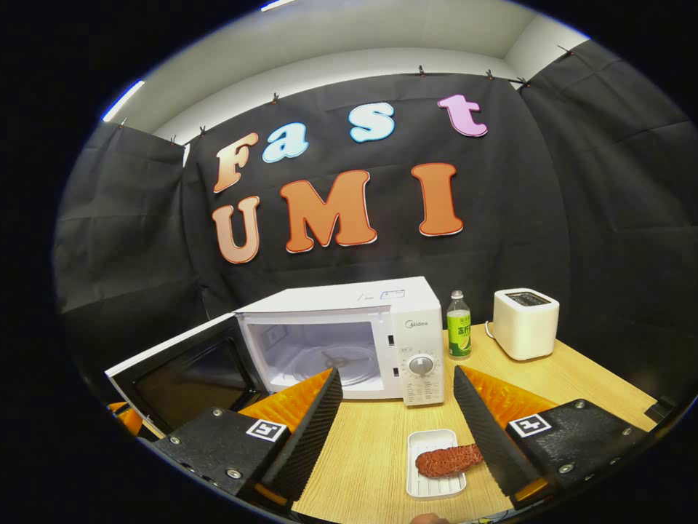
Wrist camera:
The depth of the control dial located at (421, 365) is 0.326 metres.
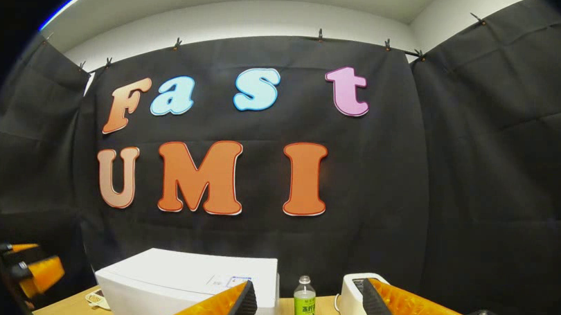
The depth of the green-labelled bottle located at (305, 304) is 0.462 metres.
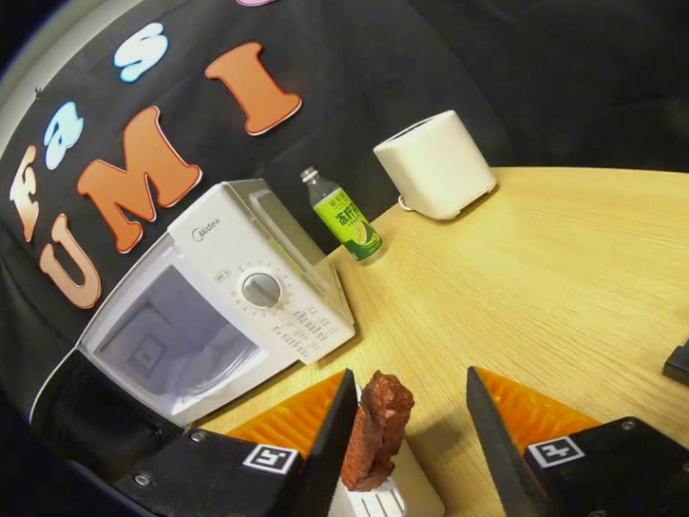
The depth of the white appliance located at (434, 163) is 0.390 metres.
